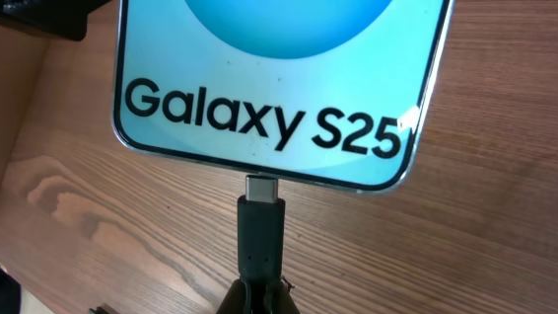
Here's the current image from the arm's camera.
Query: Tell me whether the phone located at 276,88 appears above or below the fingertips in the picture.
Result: above
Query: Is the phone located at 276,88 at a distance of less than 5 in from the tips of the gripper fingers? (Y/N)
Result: Y
